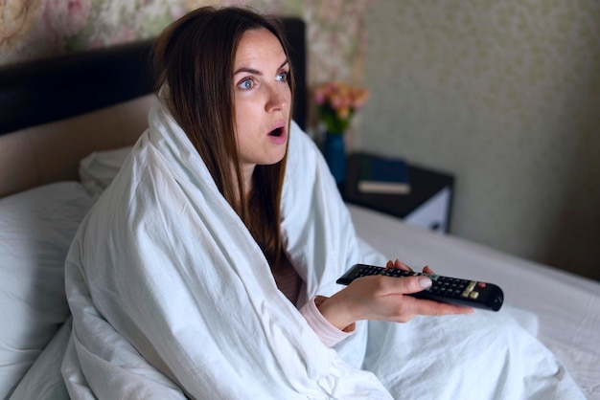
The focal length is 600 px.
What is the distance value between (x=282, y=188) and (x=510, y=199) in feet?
3.90

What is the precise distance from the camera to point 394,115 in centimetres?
230

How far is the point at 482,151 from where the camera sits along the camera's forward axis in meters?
2.10

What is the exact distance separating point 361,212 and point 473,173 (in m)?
0.58

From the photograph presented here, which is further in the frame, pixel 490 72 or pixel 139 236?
pixel 490 72

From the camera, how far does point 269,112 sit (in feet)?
3.24

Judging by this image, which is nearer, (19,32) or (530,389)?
(530,389)

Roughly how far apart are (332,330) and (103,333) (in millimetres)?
352

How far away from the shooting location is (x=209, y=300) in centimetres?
88

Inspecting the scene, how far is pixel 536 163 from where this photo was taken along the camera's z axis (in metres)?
1.99

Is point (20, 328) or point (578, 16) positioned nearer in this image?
point (20, 328)

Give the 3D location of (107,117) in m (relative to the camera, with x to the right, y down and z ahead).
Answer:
(-0.43, -0.19, 1.35)

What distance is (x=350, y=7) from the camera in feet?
7.10

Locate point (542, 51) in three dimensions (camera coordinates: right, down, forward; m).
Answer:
(0.75, -0.46, 1.87)

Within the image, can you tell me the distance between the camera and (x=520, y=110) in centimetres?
197

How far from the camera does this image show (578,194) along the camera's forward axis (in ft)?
6.37

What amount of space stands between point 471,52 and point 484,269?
0.88m

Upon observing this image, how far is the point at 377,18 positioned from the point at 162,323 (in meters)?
1.67

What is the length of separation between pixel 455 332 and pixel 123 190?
2.05ft

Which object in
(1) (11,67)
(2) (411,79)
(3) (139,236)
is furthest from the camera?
(2) (411,79)

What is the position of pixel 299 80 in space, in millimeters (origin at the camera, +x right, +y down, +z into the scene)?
(-2, -376, 1900)

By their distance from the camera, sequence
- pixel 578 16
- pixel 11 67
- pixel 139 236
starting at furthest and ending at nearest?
pixel 578 16
pixel 11 67
pixel 139 236

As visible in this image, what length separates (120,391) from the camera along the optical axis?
86 cm
